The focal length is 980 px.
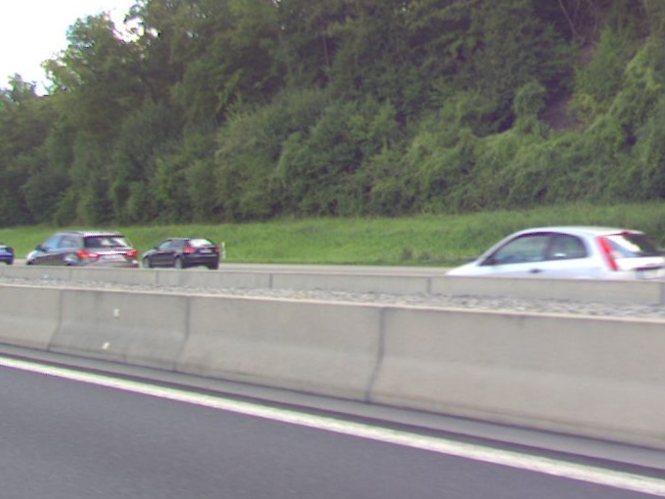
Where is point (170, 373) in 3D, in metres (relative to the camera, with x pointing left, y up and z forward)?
(1.79, -1.38, 11.82)

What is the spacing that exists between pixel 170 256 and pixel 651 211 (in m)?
24.8

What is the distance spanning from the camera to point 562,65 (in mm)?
65781

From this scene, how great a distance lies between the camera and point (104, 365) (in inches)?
512

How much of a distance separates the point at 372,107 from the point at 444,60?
8.12 meters

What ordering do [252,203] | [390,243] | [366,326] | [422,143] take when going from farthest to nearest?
[252,203] > [422,143] > [390,243] > [366,326]

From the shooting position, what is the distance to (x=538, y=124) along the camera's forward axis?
63.9m

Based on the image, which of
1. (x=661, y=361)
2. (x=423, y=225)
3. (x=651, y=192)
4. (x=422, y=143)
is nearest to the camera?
(x=661, y=361)

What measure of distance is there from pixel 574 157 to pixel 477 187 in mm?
6947

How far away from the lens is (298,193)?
73.9m

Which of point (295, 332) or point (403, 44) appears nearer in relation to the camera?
point (295, 332)

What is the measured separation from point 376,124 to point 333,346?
61.2 meters

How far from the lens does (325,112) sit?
77.7 metres

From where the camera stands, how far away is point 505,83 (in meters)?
66.0

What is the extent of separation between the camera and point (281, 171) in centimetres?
7531

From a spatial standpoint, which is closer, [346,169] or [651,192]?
[651,192]

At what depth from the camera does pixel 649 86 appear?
52864mm

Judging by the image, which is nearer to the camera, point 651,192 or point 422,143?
point 651,192

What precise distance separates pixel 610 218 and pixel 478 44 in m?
33.8

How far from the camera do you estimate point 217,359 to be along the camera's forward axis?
36.5ft

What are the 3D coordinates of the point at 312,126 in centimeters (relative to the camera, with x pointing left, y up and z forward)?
(133, 923, 7697)

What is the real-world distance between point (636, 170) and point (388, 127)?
23.5 meters

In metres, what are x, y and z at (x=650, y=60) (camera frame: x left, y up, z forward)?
(-18.76, 10.97, 55.43)
